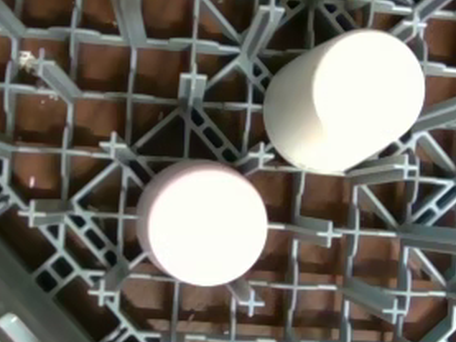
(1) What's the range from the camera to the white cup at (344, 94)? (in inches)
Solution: 10.1 inches.
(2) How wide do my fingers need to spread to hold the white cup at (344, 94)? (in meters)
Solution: 0.061 meters.
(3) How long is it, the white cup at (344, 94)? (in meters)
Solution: 0.090 meters.
